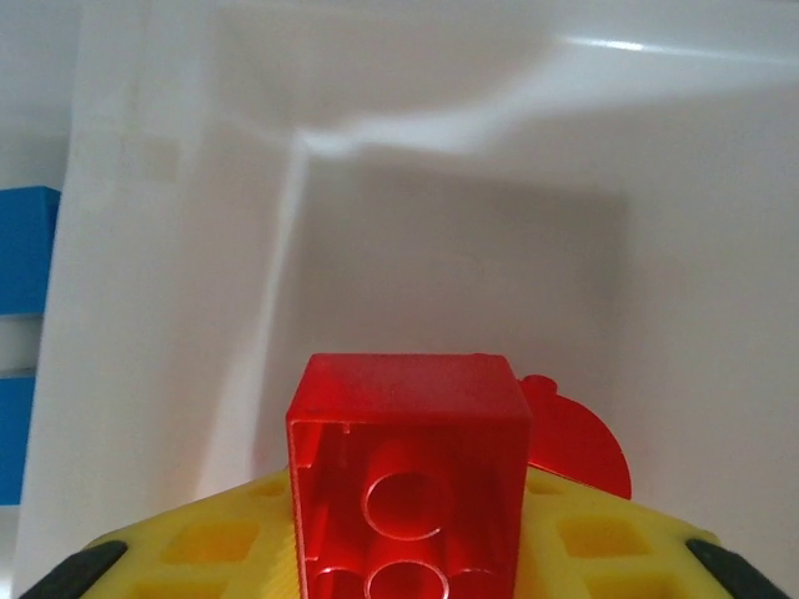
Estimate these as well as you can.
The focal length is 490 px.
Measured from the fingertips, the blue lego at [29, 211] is 0.114 m away.
